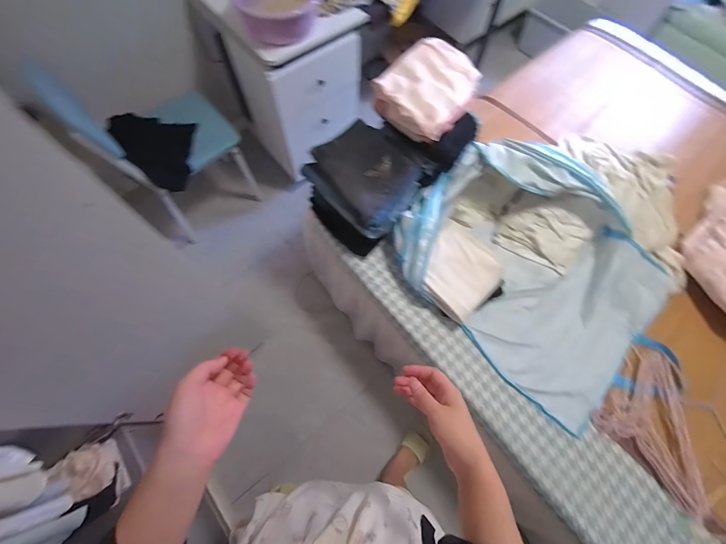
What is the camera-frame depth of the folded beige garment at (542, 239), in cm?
109.6
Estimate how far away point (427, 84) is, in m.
0.885
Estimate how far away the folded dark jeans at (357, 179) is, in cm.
100.0
